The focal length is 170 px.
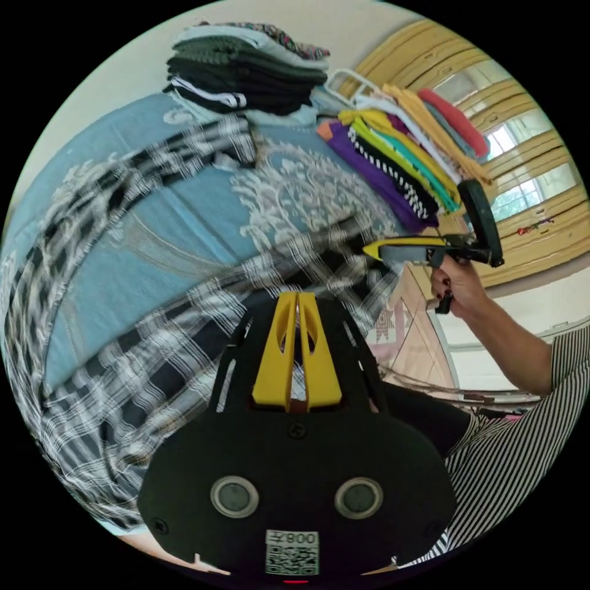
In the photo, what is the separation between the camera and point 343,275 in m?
0.36

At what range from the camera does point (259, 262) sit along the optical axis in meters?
0.29

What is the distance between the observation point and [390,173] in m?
0.45

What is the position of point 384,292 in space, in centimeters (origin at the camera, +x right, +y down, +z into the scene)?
(21.8, -2.2, 40.0)

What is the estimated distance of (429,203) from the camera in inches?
17.00

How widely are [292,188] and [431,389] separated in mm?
1851

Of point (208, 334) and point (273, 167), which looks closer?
point (208, 334)

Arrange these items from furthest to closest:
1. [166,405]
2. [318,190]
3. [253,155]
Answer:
[318,190], [253,155], [166,405]

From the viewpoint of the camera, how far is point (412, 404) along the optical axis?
12.18 inches

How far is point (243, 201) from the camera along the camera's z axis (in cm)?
31.4

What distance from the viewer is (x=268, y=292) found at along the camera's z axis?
28.7cm

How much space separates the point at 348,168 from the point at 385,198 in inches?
6.51

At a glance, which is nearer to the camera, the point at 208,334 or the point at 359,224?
the point at 208,334

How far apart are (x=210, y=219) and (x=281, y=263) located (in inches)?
6.40

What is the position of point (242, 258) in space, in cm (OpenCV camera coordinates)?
(-9.8, -7.6, 29.7)

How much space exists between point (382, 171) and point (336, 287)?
0.49 meters

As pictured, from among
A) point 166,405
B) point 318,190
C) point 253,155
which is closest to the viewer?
point 166,405

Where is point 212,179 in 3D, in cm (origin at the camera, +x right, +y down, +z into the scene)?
(-18.2, -26.0, 29.2)

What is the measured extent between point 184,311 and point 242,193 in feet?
0.86

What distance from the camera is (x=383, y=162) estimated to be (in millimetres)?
437

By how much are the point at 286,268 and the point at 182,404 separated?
0.30 metres

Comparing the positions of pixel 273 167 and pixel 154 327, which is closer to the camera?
pixel 154 327

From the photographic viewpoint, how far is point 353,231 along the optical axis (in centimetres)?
37.8
